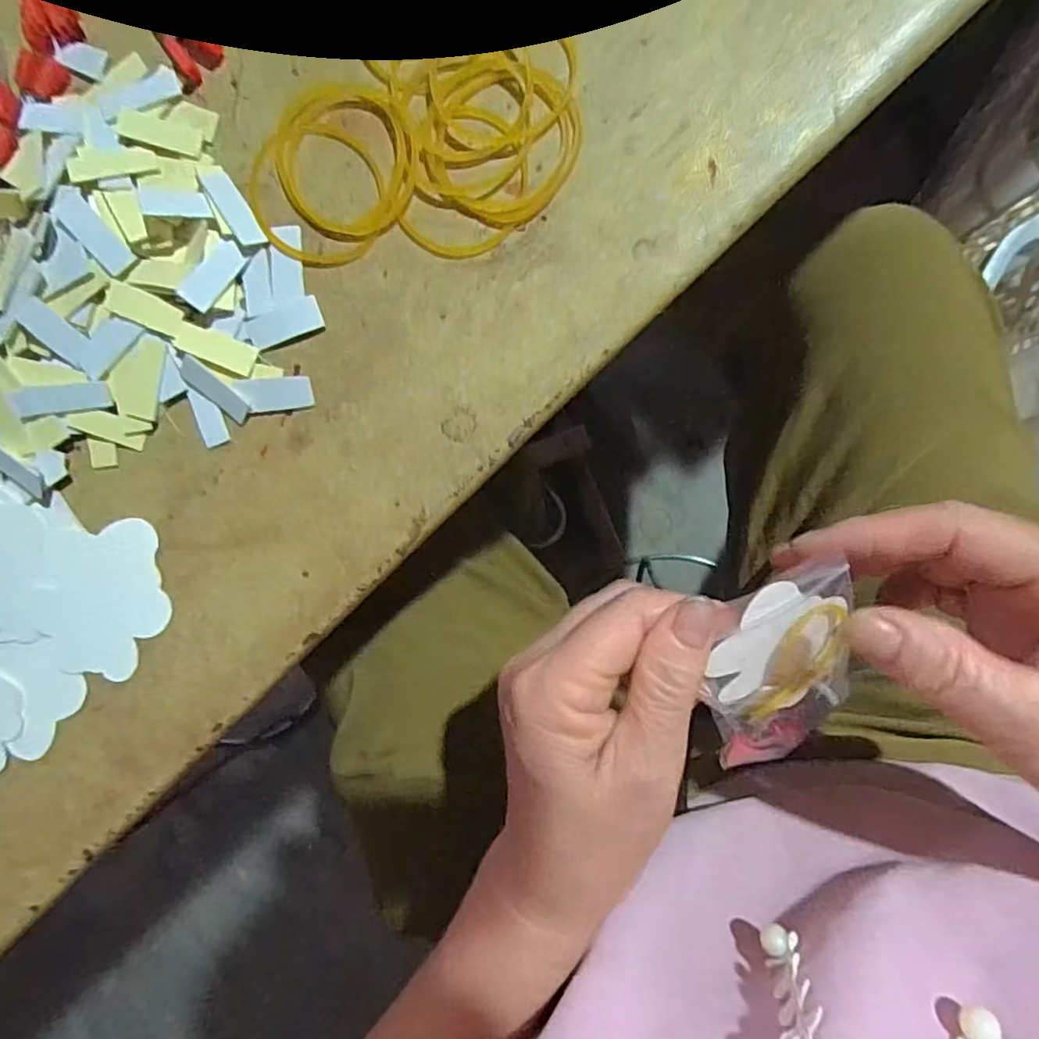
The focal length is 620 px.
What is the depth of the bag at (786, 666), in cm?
23.1
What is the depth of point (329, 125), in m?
0.213
